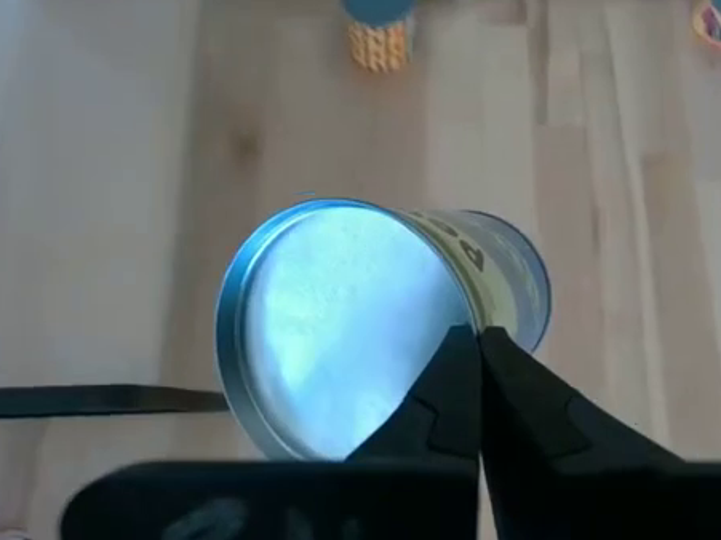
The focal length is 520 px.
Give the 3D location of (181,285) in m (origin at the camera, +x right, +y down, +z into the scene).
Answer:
(-0.143, 0.012, 0.437)

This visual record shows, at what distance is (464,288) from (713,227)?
41.0 cm

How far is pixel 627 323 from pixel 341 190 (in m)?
0.26

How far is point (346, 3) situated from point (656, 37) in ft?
0.97

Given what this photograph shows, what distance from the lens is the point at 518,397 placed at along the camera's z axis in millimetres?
71

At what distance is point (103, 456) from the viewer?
0.41 m

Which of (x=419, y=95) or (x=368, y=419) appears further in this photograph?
(x=419, y=95)

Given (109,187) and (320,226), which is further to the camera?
(109,187)

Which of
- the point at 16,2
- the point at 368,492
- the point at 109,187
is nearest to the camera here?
the point at 368,492

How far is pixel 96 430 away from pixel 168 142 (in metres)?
0.24

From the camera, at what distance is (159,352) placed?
0.27 m

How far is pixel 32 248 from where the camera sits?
291mm

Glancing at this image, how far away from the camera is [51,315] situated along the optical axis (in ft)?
0.92

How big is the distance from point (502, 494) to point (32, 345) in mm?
271

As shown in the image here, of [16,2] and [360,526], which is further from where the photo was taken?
[16,2]

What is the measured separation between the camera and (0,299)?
0.28 m

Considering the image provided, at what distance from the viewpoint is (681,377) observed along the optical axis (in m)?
0.38

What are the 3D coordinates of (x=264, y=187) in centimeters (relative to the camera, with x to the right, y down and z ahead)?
(-8.0, -7.1, 45.4)

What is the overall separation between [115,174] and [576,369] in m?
0.34

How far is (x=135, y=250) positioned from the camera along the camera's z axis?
28.6 cm

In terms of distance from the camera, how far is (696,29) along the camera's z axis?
45.5 cm

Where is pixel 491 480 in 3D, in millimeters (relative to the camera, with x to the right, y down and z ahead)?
(21, 34, 82)

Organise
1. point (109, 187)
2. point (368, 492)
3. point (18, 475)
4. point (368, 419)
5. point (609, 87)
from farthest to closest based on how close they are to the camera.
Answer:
1. point (609, 87)
2. point (18, 475)
3. point (109, 187)
4. point (368, 419)
5. point (368, 492)
